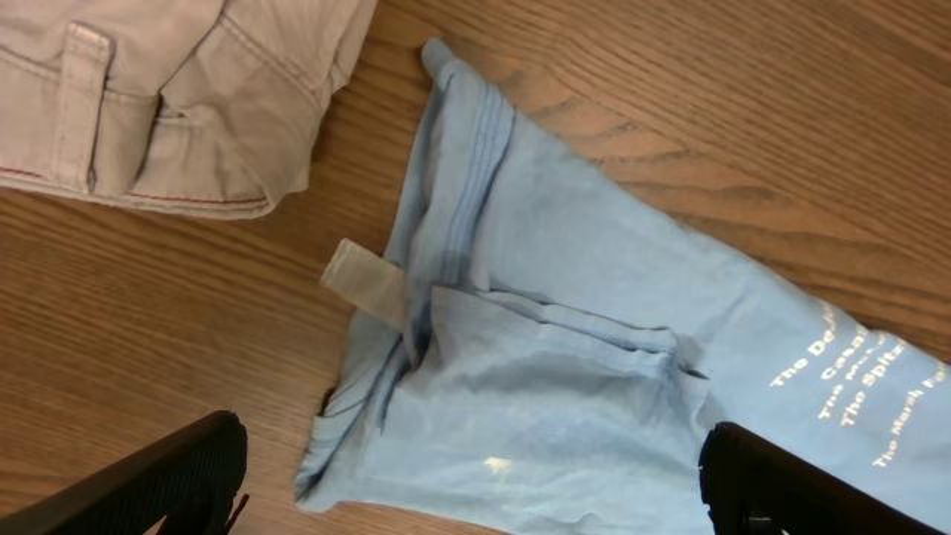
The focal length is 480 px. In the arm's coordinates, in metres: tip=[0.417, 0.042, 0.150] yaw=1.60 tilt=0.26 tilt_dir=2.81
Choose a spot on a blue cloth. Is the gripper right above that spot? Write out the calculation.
Blue cloth: pixel (602, 335)
Spot straight below the gripper: (448, 276)
Error right in the picture: about 0.079 m
Error up in the picture: about -0.032 m
Picture right, in the arm's axes = (cos(yaw), sin(yaw)) = (cos(1.60), sin(1.60)) = (-0.029, 1.000)
Picture up, in the arm's axes = (-sin(yaw), cos(yaw)) = (-1.000, -0.029)
Move = error right * picture right + error up * picture up = 0.079 * (-0.029, 1.000) + (-0.032) * (-1.000, -0.029) = (0.030, 0.080) m
Goal = tip + move = (0.417, 0.042) + (0.030, 0.080) = (0.447, 0.122) m
Distance to move = sqrt(0.030^2 + 0.080^2) = 0.085 m
Lined up (within 0.02 m)? 0.085 >= 0.02, so no
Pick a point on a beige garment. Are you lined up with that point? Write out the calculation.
Beige garment: pixel (167, 91)
Spot straight below the gripper: (448, 276)
Error right in the picture: about -0.098 m
Error up in the picture: about 0.077 m
Picture right, in the arm's axes = (cos(yaw), sin(yaw)) = (cos(1.60), sin(1.60)) = (-0.029, 1.000)
Picture up, in the arm's axes = (-sin(yaw), cos(yaw)) = (-1.000, -0.029)
Move = error right * picture right + error up * picture up = -0.098 * (-0.029, 1.000) + 0.077 * (-1.000, -0.029) = (-0.074, -0.100) m
Goal = tip + move = (0.417, 0.042) + (-0.074, -0.100) = (0.343, -0.058) m
Distance to move = sqrt((-0.074)^2 + (-0.100)^2) = 0.124 m
Lined up (within 0.02 m)? 0.124 >= 0.02, so no
